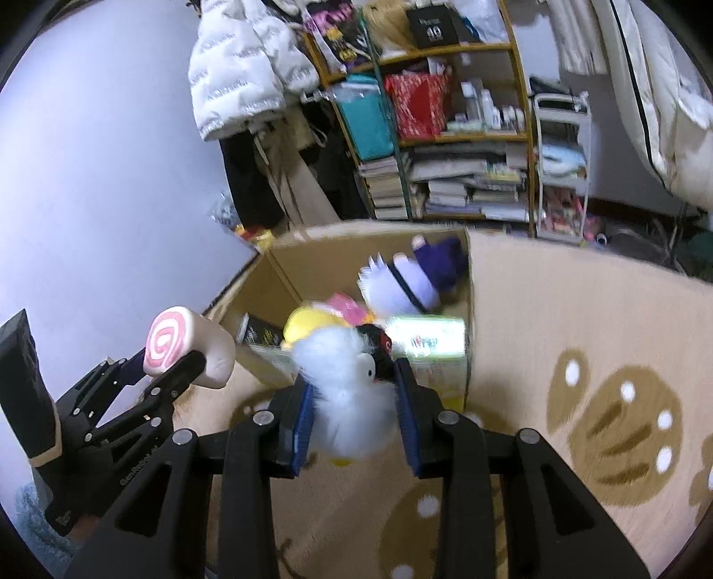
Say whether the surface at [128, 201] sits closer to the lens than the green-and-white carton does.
no
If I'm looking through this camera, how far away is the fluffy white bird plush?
10.0 cm
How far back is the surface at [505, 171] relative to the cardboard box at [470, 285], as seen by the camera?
62.8 cm
